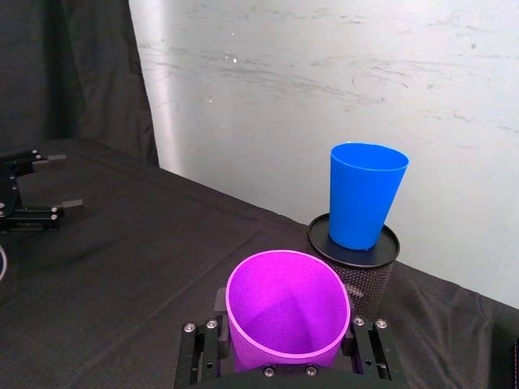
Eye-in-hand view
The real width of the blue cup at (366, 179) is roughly five centimetres.
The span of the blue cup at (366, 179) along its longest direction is ten centimetres.
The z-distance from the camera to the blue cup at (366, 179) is twenty-four centimetres.
